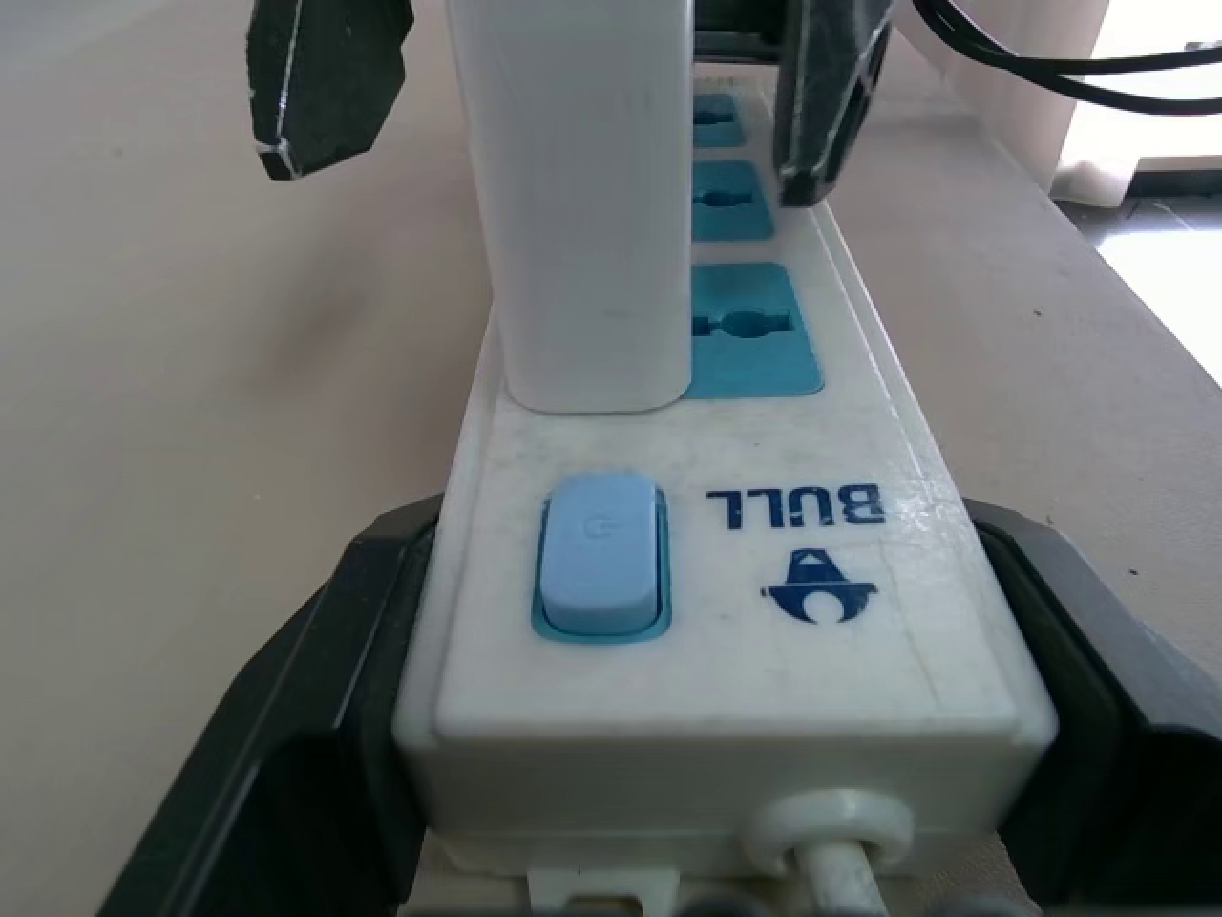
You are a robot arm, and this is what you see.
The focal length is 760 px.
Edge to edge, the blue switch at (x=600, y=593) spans 1.2cm.
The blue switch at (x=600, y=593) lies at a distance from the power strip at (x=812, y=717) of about 2.0cm.
